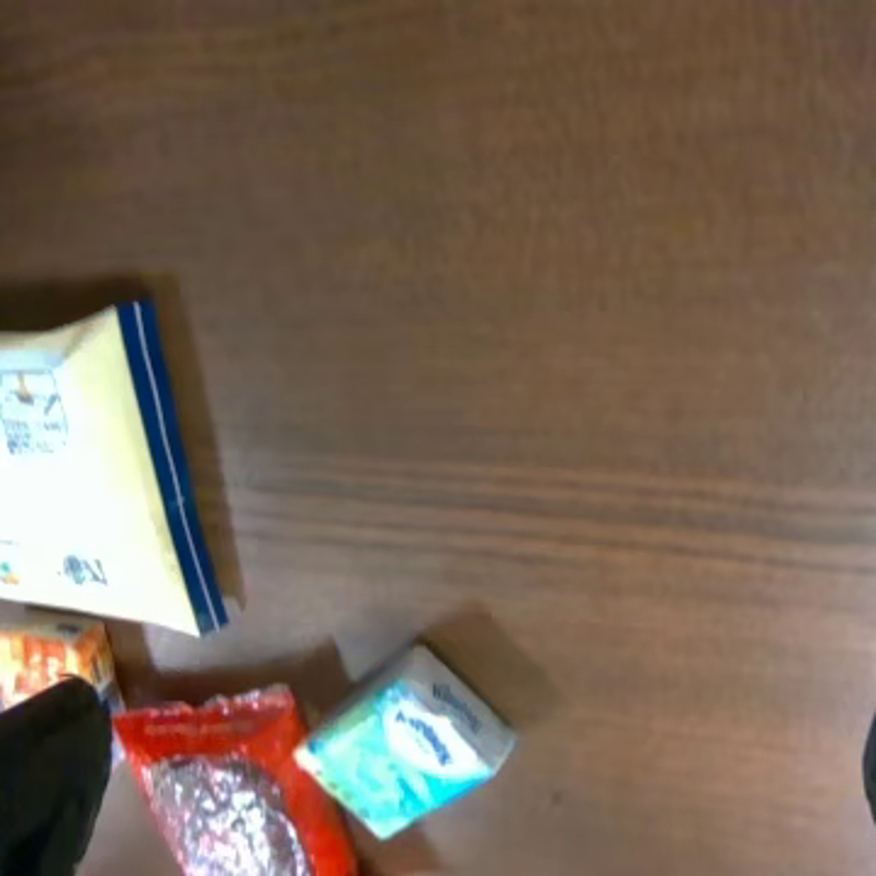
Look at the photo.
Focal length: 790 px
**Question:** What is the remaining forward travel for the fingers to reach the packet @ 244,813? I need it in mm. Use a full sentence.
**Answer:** Ignoring sideways offset, the packet @ 244,813 is ahead of the fingertips along the tool axis by 162 millimetres.

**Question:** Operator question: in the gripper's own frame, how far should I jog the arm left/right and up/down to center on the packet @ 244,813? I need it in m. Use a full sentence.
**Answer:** The alignment correction needed for the packet @ 244,813 in the gripper's own frame is 0.102 metres left and 0.211 metres down.

